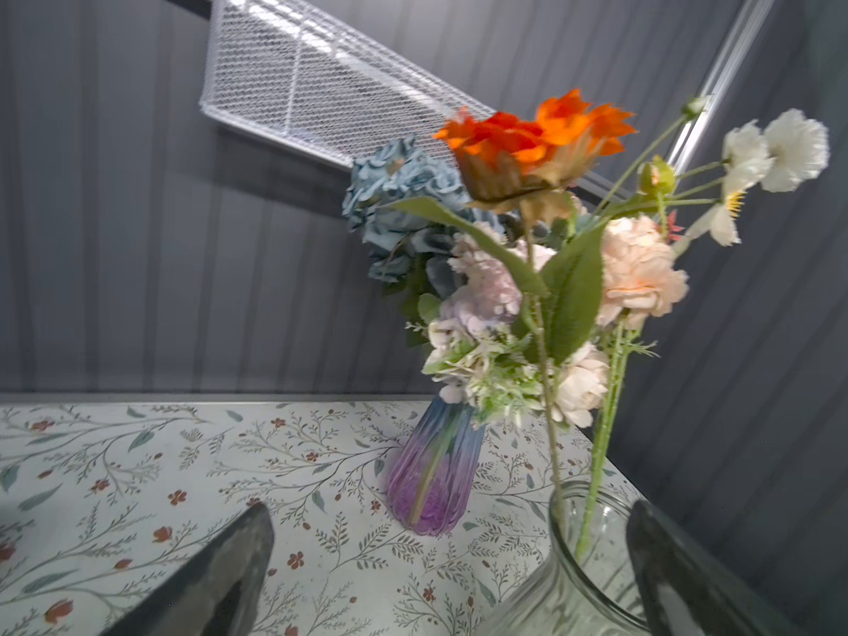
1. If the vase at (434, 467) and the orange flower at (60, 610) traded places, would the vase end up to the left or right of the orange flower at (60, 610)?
left
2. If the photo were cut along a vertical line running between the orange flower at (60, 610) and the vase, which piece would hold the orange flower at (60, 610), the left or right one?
left
